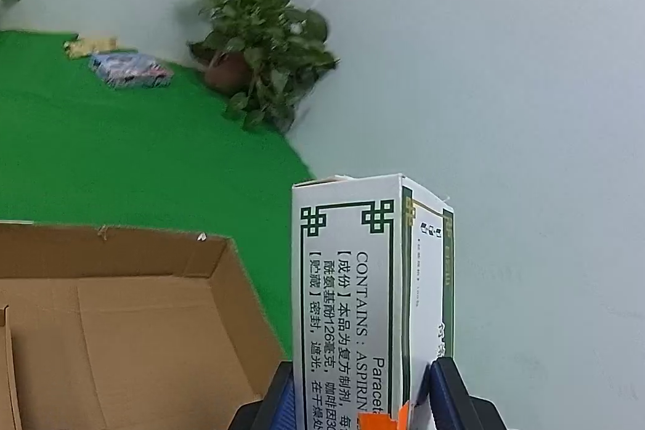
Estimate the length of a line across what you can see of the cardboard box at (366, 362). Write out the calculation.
Physical span ≈ 4.0 cm
Opposite edges: (295, 362), (428, 363)
Apparent span = √((428 − 295)² + (363 − 362)²) = 133 px
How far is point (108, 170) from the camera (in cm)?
48.3
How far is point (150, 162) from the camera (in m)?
0.56
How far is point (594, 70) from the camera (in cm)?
50.4
